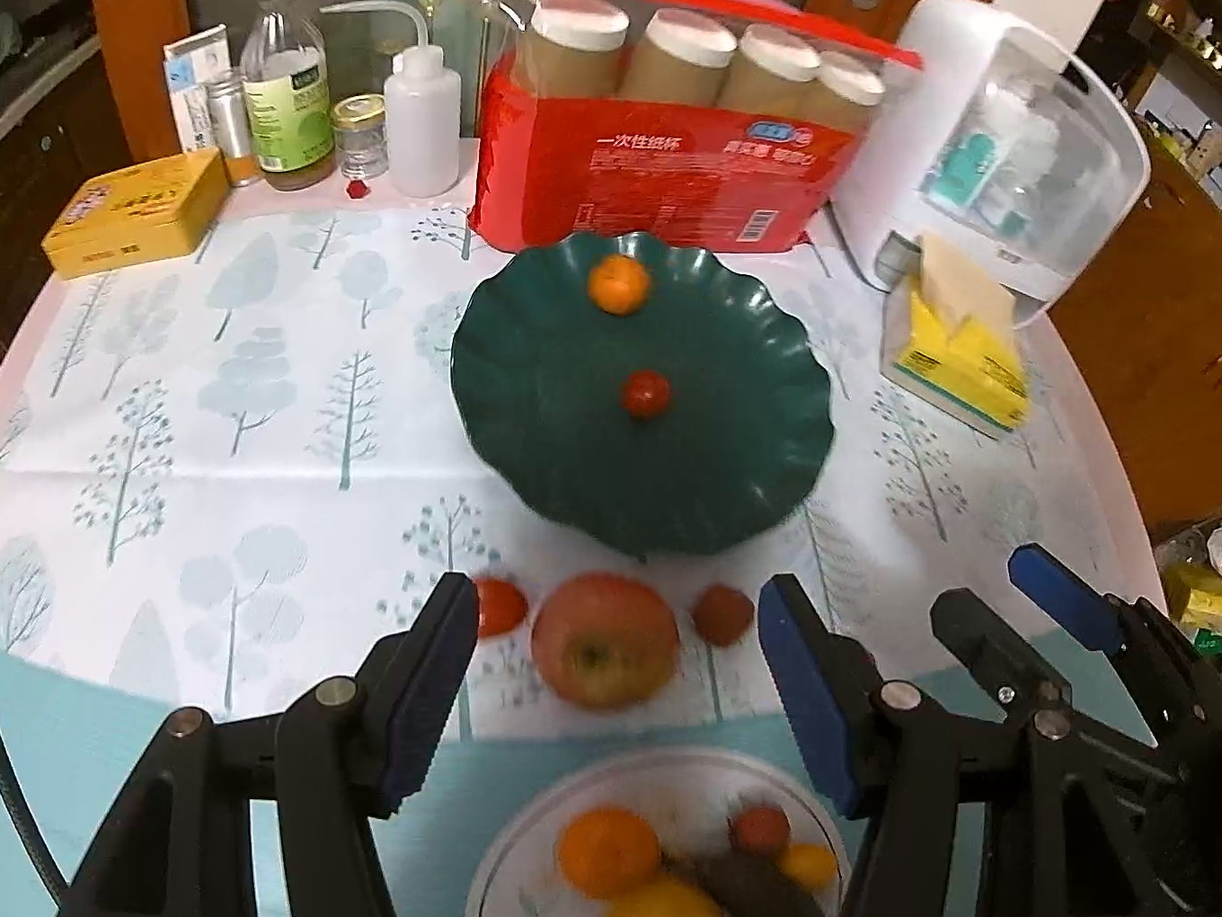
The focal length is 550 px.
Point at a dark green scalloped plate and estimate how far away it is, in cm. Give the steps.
Position in the image: (696, 478)
Edges: (466, 312), (820, 471)
Span in pixels = √((820 - 466)² + (471 - 312)²) = 388 px
Real span ≈ 24.1 cm
Distance = focal length × real span / span in pixels = 550 × 24.1 / 388 = 34.2 cm
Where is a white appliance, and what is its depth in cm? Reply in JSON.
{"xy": [996, 157], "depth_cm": 38.1}
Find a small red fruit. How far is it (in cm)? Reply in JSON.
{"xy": [502, 604], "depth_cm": 24.9}
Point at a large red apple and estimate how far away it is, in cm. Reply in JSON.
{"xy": [606, 636], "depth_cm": 22.1}
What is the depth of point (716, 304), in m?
0.396
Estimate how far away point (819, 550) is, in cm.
32.3
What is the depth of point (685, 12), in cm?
25.7
